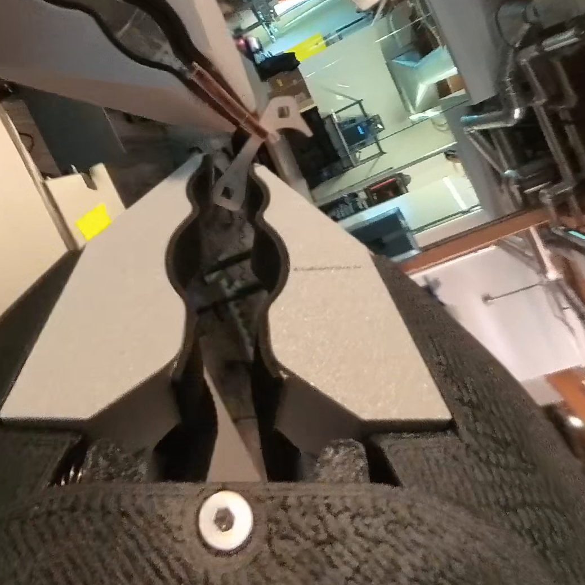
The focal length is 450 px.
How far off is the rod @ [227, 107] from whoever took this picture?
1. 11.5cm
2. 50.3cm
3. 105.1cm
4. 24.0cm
1
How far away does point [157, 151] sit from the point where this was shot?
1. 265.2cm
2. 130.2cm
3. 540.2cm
1
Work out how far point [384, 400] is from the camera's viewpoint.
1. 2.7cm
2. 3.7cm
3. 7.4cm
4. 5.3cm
3
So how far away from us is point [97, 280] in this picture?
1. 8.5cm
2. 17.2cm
1
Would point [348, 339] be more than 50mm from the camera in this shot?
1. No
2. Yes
2
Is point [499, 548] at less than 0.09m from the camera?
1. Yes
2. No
1
